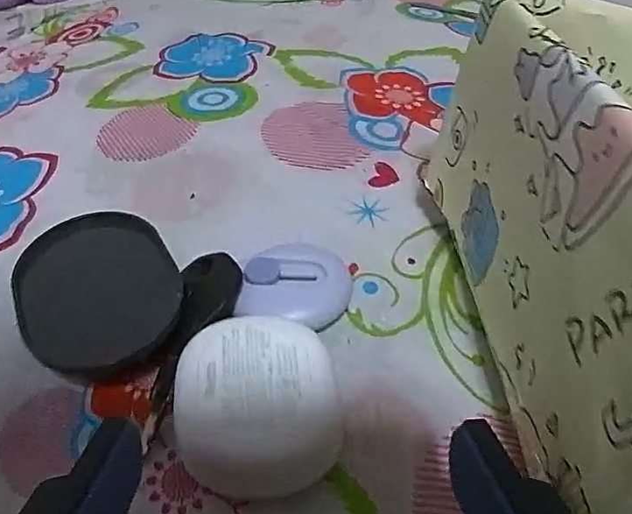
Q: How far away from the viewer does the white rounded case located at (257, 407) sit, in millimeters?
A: 130 millimeters from the camera.
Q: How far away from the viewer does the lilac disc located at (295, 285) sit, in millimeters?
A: 175 millimeters from the camera.
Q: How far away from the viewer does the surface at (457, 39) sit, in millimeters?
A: 368 millimeters from the camera.
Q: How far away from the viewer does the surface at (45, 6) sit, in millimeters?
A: 443 millimeters from the camera.
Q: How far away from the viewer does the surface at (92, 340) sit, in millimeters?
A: 146 millimeters from the camera.
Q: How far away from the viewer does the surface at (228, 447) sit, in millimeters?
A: 124 millimeters from the camera.
